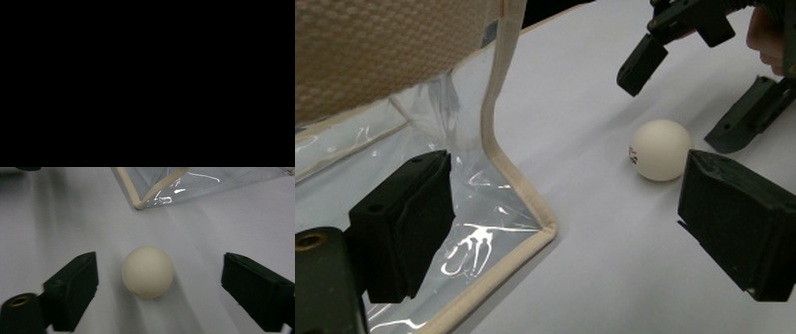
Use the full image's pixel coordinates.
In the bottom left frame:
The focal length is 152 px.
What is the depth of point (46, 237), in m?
0.156
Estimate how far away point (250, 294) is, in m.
0.074
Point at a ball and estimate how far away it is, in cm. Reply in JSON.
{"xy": [148, 271], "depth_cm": 10.1}
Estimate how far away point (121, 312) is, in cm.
12.1
